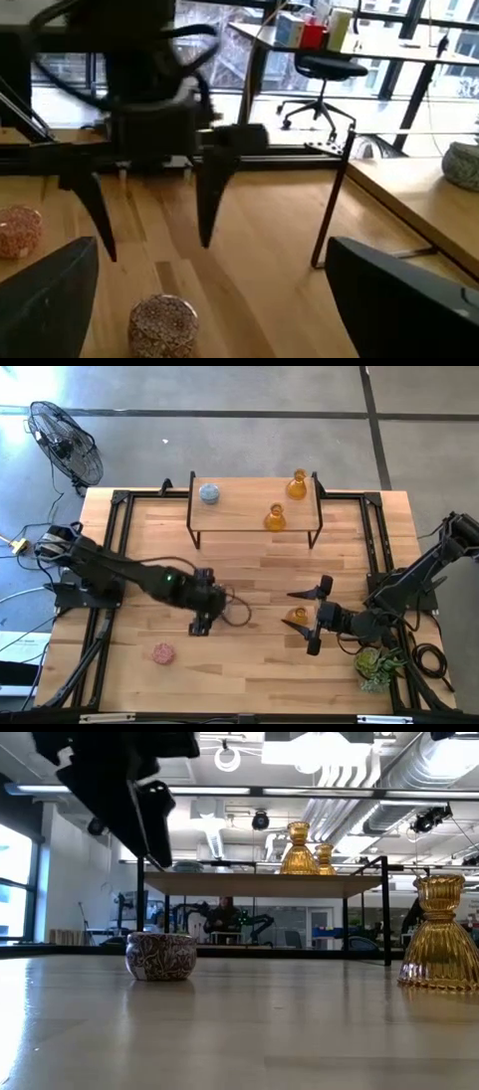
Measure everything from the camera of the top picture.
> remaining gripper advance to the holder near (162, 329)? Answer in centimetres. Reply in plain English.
The fingertips would come level with the holder near (162, 329) after a forward move of 19.3 cm.
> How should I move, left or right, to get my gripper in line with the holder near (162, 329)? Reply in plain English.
Horizontally, the holder near (162, 329) is offset from the gripper to the left.
